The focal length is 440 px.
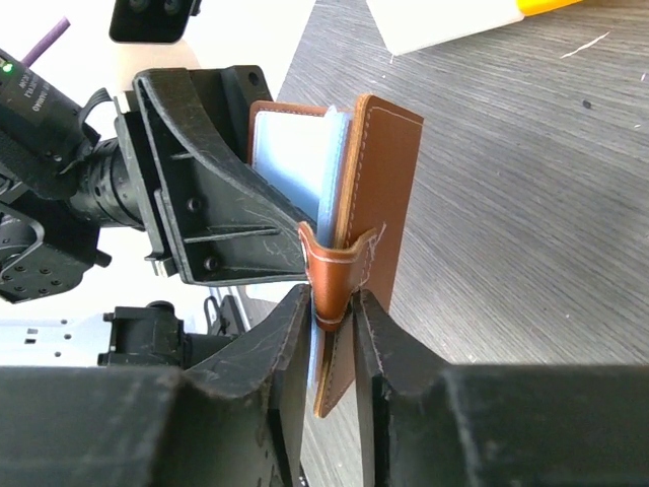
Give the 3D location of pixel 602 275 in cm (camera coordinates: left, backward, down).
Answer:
(-13.2, -20.1, 1.5)

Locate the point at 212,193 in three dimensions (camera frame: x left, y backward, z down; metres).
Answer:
(0.052, -0.205, -0.023)

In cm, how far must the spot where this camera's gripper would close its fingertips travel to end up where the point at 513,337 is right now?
13.7

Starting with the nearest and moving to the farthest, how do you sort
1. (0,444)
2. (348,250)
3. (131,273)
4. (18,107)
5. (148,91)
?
(0,444), (348,250), (148,91), (18,107), (131,273)

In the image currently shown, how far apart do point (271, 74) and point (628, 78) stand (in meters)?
0.52

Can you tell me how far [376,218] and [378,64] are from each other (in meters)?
0.32

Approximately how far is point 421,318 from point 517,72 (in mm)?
169

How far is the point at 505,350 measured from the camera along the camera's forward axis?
237 millimetres

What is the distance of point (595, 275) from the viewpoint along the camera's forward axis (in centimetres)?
20.4

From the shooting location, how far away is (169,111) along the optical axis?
183mm

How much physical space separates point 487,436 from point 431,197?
0.960 feet

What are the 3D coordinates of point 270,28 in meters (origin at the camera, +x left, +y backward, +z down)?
(0.078, -0.634, -0.310)

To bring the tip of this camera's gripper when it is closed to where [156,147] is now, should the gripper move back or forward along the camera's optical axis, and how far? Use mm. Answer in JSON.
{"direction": "forward", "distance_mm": 44}

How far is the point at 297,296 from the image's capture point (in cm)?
12.8

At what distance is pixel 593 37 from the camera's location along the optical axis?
0.23 metres

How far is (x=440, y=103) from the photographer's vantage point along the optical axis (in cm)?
32.3

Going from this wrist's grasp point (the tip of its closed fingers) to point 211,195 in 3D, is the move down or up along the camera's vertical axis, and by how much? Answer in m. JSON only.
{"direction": "up", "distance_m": 0.040}

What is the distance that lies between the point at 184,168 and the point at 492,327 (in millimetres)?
186

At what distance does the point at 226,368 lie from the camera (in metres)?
0.08

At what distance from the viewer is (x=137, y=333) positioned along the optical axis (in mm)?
455

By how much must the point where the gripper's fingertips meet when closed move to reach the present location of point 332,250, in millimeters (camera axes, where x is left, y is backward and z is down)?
(0, 25, -15)

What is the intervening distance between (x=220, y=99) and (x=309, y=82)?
339 millimetres

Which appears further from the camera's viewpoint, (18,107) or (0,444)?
(18,107)

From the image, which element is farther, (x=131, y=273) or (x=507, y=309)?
(x=131, y=273)

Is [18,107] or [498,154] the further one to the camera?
[498,154]

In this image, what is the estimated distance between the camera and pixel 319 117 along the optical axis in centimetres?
13.9

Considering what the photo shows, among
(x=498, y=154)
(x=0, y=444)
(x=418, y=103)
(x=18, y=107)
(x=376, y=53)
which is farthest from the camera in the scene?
(x=376, y=53)
